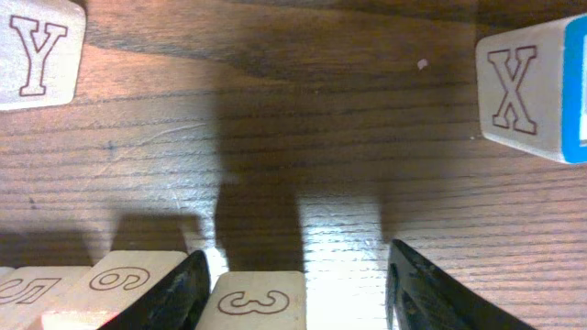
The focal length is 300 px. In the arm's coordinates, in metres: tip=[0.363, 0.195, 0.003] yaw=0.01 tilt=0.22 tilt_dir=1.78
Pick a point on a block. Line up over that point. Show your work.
Block: at (41, 23)
Going straight down, the gripper lands at: (289, 272)
Offset right in the image ≈ -0.062 m
Offset up in the image ≈ 0.073 m
Image right, in the arm's axes = (cos(yaw), sin(yaw)) = (cos(0.01), sin(0.01)) = (1.000, 0.010)
Image up, in the arm's axes = (-sin(yaw), cos(yaw)) = (-0.010, 1.000)
Move = offset right × image right + offset up × image up = -0.062 × (1.000, 0.010) + 0.073 × (-0.010, 1.000) = (-0.063, 0.072) m
Target = tip + move = (0.363, 0.195) + (-0.063, 0.072) = (0.300, 0.267) m
Distance to move = √((-0.063)² + 0.072²) = 0.096 m
Already lined up (within 0.02 m)? 0.096 ≥ 0.02, so no
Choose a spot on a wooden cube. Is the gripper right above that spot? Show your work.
Wooden cube: at (530, 58)
Going straight down, the gripper lands at: (289, 272)
Offset right in the image ≈ 0.054 m
Offset up in the image ≈ 0.063 m
Image right, in the arm's axes = (cos(yaw), sin(yaw)) = (cos(0.01), sin(0.01)) = (1.000, 0.010)
Image up, in the arm's axes = (-sin(yaw), cos(yaw)) = (-0.010, 1.000)
Move = offset right × image right + offset up × image up = 0.054 × (1.000, 0.010) + 0.063 × (-0.010, 1.000) = (0.053, 0.064) m
Target = tip + move = (0.363, 0.195) + (0.053, 0.064) = (0.416, 0.259) m
Distance to move = √(0.053² + 0.064²) = 0.083 m
Lined up (within 0.02 m)? 0.083 ≥ 0.02, so no
